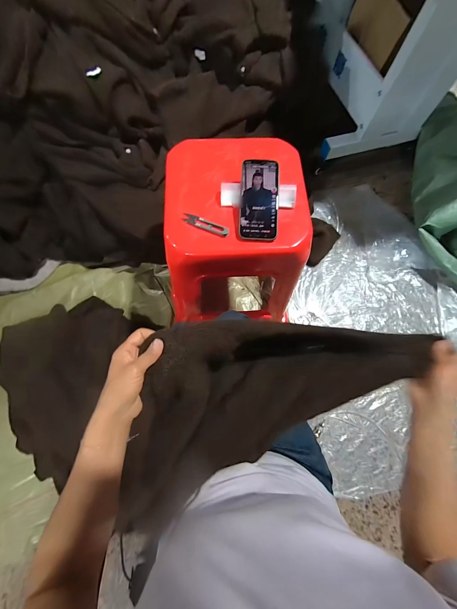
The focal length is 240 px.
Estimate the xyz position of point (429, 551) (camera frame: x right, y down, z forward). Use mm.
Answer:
(253, 310, 300)

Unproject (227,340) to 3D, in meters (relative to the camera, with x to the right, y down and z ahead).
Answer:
(-0.001, 0.056, 0.370)

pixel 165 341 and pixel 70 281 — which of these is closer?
pixel 165 341

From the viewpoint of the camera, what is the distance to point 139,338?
354 millimetres

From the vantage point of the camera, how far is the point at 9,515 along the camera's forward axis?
75.1 cm

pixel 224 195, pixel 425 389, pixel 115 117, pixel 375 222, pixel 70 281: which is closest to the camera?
pixel 425 389

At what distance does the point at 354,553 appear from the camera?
0.693 ft

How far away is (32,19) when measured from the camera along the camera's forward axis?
0.651 m

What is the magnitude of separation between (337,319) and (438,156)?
2.798 ft

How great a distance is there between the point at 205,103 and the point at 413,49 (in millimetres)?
685

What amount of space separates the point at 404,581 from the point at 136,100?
1073 mm

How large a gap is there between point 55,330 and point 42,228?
409 millimetres

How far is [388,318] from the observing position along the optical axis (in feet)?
3.157

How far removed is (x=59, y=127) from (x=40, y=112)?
5.1cm

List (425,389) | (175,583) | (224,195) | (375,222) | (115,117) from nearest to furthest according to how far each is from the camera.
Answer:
(175,583) < (425,389) < (224,195) < (115,117) < (375,222)

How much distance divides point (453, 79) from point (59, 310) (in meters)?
1.720

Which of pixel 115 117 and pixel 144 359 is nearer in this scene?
pixel 144 359

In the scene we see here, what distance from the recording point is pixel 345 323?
0.964 metres

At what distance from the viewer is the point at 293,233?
489 mm

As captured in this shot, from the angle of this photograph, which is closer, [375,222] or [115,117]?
[115,117]

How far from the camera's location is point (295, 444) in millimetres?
476

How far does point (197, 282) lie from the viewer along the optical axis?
0.566 m

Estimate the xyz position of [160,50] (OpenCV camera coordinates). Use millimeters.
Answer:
(-206, -776, 730)
